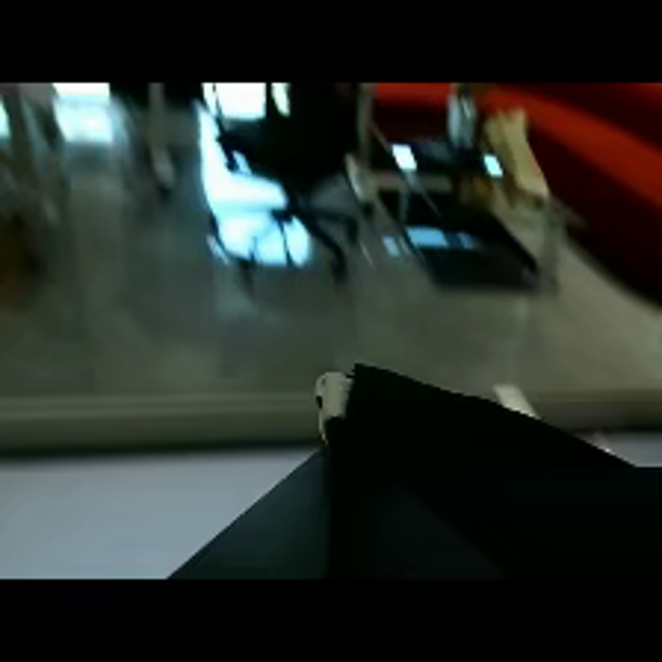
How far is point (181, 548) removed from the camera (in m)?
0.725

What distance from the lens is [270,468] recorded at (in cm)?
82.7

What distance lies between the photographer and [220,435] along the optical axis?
0.865 metres

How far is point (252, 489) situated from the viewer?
0.800 metres

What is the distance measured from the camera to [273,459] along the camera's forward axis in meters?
0.839
